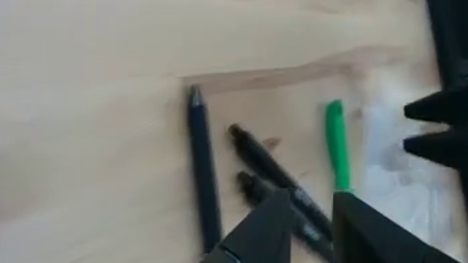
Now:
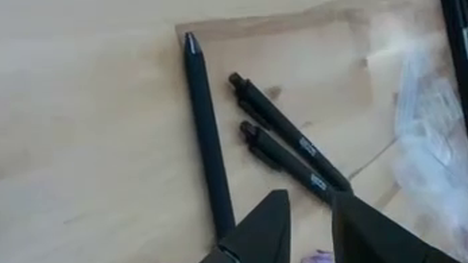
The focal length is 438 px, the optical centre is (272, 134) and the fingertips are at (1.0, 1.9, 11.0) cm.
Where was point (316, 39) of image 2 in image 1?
[314, 92]
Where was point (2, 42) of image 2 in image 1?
[19, 92]
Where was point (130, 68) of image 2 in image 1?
[134, 118]
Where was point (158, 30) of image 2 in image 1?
[163, 82]
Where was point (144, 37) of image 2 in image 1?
[150, 89]
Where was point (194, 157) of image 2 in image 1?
[192, 205]
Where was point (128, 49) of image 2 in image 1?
[135, 100]
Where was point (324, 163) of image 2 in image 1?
[318, 214]
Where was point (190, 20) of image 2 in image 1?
[194, 74]
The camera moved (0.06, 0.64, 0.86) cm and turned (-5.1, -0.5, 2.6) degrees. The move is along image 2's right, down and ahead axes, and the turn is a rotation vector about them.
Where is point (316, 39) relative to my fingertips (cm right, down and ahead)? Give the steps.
In image 1: (314, 92)
Lens distortion: small
Without the rotation = (314, 92) rotated by (5.1, 0.5, -2.6) degrees = (316, 50)
Parallax in y = 50 - 39 = 11 px
Pixels from centre = 50 - 134 = -84 px
Depth = (focal length · move down - pixels from centre · move ahead) / parallax = (438 · 0.64 - (-84) · 0.86) / 11 = (280.32 - (-72.24)) / 11 = 352.56 / 11 = 32.1 cm
Right of the camera = (x - centre x) · depth / focal length = (316 - 272) · 32.1 / 438 = 3.2 cm
Down from the camera = (y - centre y) · depth / focal length = (39 - 134) · 32.1 / 438 = -7.0 cm
Offset = (right, down, depth) - fingertips = (3.2, -7.0, 32.1) - (1.0, 1.9, 11.0) = (2.2, -8.9, 21.1) cm
Is that point where the fingertips would close? no
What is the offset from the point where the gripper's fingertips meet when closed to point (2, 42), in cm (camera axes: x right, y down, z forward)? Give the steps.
In image 1: (19, 92)
Lens distortion: small
Without the rotation = (19, 92) rotated by (5.1, 0.5, -2.6) degrees = (19, 64)
Parallax in y = 64 - 42 = 22 px
Pixels from centre = 64 - 134 = -70 px
Depth = (focal length · move down - pixels from centre · move ahead) / parallax = (438 · 0.64 - (-70) · 0.86) / 22 = (280.32 - (-60.2)) / 22 = 340.52 / 22 = 15.5 cm
Right of the camera ≈ -9.7 cm
Down from the camera ≈ -3.3 cm
Offset = (right, down, depth) - fingertips = (-9.7, -3.3, 15.5) - (1.0, 1.9, 11.0) = (-10.7, -5.2, 4.5) cm
Is that point where the fingertips would close? no
